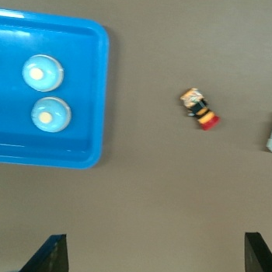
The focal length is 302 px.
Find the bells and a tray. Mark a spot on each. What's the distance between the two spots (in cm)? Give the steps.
Bells: pixel (42, 73), depth ≈ 49.9 cm
Tray: pixel (10, 155), depth ≈ 54.0 cm
Gap across the image ≈ 16.0 cm
Depth gap = 54.0 − 49.9 = 4.1 cm
Straight-line distance = √(gap across the image² + depth gap²) = √(16.0² + 4.1²) = 16.5 cm
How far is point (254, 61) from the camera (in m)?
0.563
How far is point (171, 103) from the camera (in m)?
0.568
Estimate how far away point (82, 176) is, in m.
0.587
